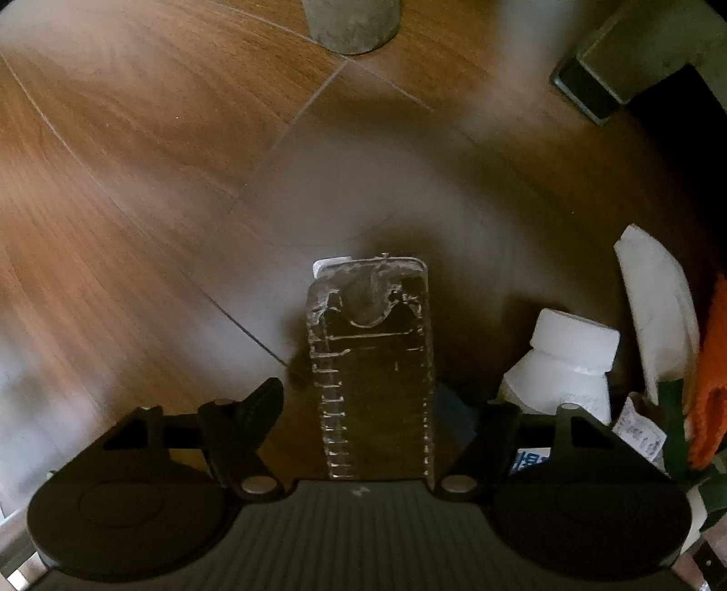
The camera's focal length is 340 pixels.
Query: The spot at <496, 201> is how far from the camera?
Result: 151 mm
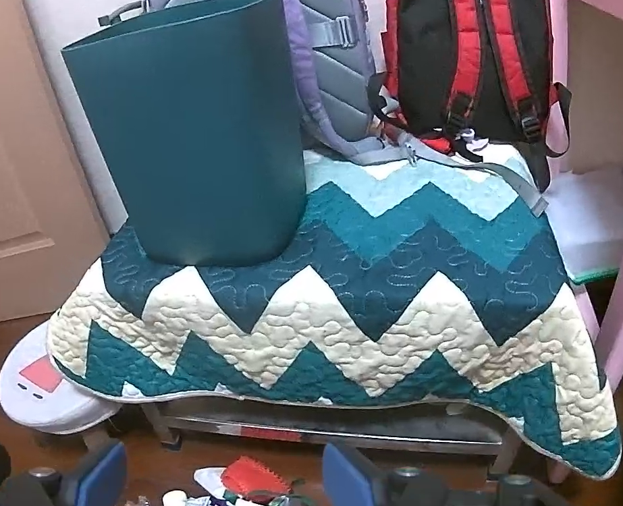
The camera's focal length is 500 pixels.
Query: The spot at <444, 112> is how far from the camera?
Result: 776 mm
